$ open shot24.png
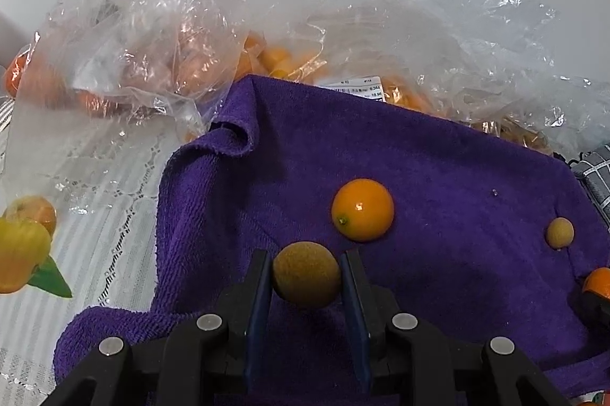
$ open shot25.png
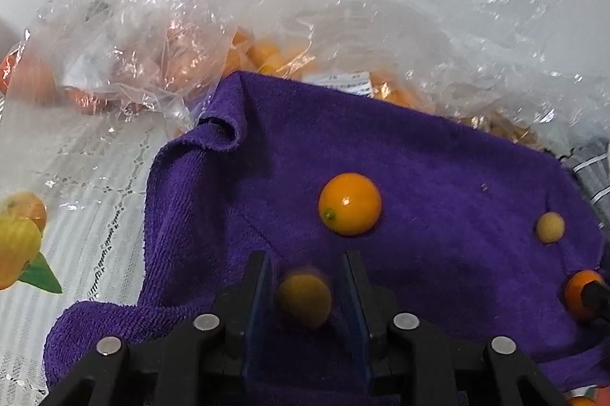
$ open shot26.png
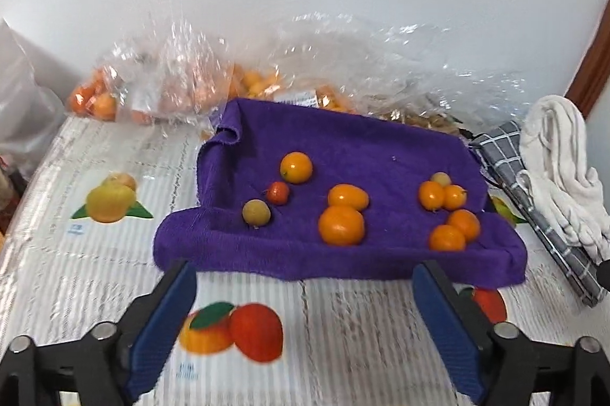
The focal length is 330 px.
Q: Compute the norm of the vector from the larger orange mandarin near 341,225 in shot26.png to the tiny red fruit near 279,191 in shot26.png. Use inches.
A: The estimated distance from the tiny red fruit near 279,191 in shot26.png to the larger orange mandarin near 341,225 in shot26.png is 2.8 in.
